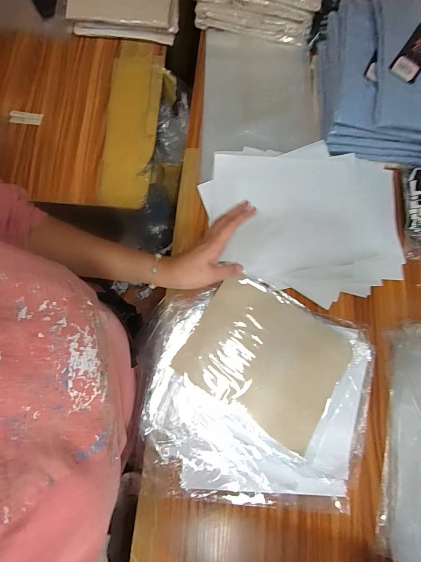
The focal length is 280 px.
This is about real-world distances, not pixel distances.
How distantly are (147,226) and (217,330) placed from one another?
41.7cm

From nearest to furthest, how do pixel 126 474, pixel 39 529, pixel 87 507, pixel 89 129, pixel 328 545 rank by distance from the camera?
pixel 39 529, pixel 87 507, pixel 328 545, pixel 89 129, pixel 126 474

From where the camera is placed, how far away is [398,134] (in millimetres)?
483

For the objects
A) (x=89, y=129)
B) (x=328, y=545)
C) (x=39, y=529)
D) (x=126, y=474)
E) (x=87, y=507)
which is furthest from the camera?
(x=126, y=474)

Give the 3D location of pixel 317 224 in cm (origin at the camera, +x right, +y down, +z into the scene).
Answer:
(19.9, -10.5, 52.7)

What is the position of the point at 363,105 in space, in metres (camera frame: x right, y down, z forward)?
(0.251, -0.289, 0.467)

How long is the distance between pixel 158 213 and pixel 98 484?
24.60 inches

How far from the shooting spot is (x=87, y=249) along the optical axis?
355 mm

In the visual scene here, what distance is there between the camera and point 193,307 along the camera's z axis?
490 mm

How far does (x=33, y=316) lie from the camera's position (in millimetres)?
202

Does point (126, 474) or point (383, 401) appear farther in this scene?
point (126, 474)

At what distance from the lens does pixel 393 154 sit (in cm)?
53.9

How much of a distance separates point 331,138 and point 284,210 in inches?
5.92

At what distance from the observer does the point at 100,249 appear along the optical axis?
1.183ft

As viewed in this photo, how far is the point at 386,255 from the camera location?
0.520 m

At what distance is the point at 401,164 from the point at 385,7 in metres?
0.260

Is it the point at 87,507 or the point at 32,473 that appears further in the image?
the point at 87,507

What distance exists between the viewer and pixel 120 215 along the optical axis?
75.9 centimetres

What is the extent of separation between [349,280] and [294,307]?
0.113 m

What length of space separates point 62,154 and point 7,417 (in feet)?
1.770

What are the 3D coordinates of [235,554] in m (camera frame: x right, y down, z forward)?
(0.037, 0.414, 0.429)

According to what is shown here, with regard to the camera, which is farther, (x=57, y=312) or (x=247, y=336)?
(x=247, y=336)

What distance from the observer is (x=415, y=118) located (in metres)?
0.448
